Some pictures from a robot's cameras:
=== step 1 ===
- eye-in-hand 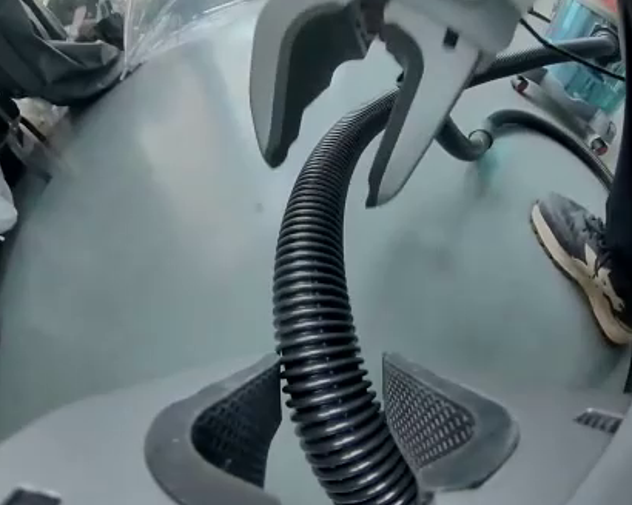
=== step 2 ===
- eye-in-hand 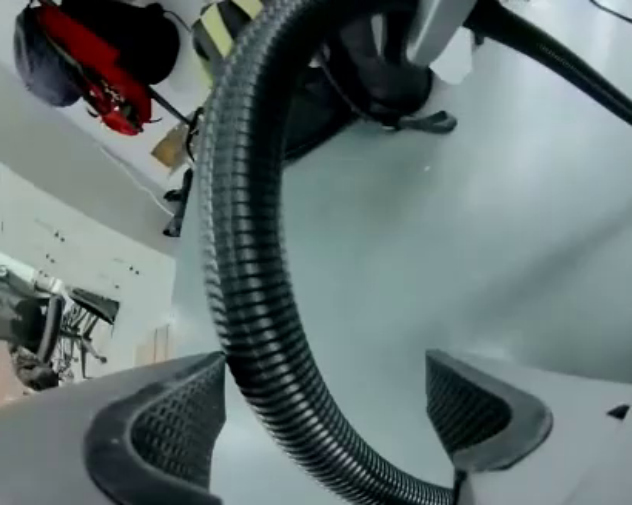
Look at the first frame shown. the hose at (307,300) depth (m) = 0.110
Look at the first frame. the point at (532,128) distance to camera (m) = 0.384
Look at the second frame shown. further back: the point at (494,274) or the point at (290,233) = point at (290,233)
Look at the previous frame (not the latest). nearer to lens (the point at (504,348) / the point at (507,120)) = point at (504,348)
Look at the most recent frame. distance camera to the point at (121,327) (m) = 1.381
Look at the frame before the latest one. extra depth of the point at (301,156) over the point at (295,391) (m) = 0.287
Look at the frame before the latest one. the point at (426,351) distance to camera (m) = 0.259
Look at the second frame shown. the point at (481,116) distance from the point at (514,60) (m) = 0.298
